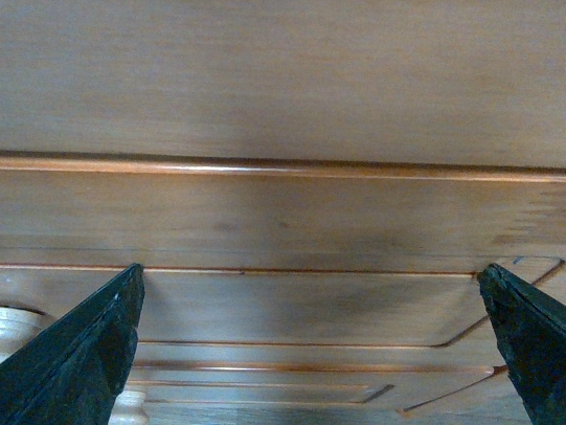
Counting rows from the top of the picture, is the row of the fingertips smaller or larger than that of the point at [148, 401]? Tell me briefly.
The row number is smaller for the fingertips.
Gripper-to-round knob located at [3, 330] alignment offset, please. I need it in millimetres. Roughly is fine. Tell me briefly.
You'd go 83mm to the left and 25mm down.
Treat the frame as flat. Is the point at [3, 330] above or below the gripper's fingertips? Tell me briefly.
The point at [3, 330] appears below the gripper's fingertips in the frame.
